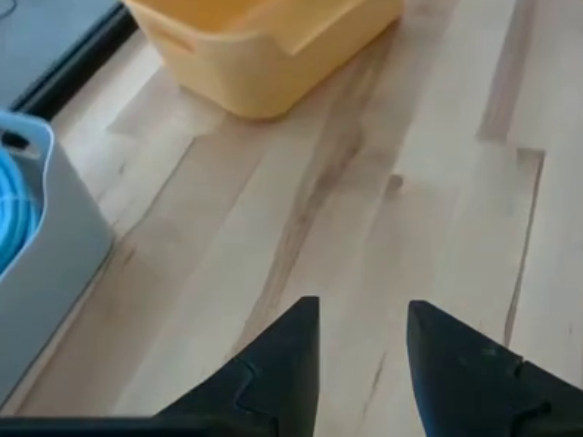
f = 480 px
Q1. Could you estimate how far pixel x=332, y=167 is from the camera? Round it.
A1. 31 cm.

Q2. If I drew a straight line from pixel x=495, y=390 to pixel x=102, y=169, how long would it be? Round it.
A2. 33 cm.

Q3. What's the depth to pixel x=96, y=161? Round it.
A3. 35 cm.

Q4. Measure how much further back pixel x=151, y=105 is relative to pixel x=495, y=390. Round it.
A4. 32 cm.

Q5. Find out if pixel x=447, y=391 is farther than 6 cm from the camera
Return a boolean.
A5. True

Q6. distance between pixel x=96, y=161 and pixel x=214, y=149? Round it.
A6. 9 cm.

